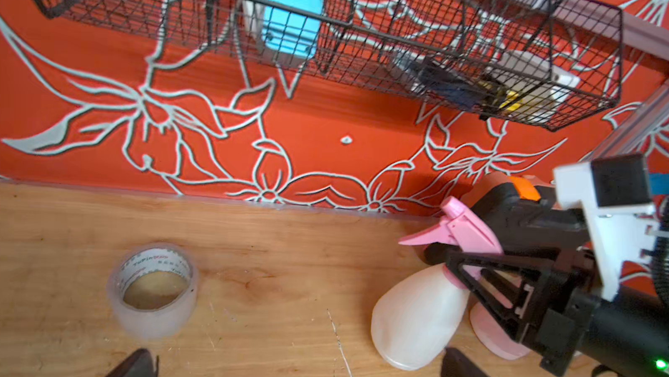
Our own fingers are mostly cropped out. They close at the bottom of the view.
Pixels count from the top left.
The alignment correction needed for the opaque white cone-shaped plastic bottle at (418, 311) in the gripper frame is 0.133 meters right and 0.155 meters down.
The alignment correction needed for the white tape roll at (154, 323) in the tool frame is 0.156 meters left and 0.155 meters down.
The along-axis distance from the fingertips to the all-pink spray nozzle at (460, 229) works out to 0.162 meters.
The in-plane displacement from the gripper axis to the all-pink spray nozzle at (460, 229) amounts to 0.150 meters right and 0.051 meters down.
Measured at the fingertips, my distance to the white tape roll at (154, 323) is 0.266 meters.
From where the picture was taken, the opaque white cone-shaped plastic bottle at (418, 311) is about 0.314 meters away.
